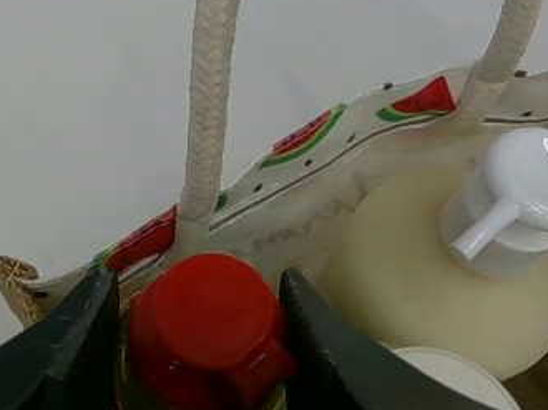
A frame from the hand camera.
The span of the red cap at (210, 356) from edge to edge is 2.8 cm.
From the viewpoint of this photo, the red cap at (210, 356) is 11.1 cm away.
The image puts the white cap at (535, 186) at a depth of 16.4 cm.
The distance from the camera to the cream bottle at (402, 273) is 20.1 cm.
